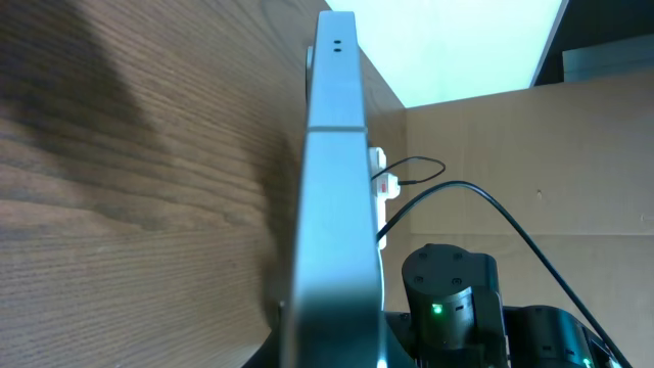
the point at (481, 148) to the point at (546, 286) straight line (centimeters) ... 41.1
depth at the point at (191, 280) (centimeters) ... 26.4
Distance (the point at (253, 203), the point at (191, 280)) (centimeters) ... 10.2
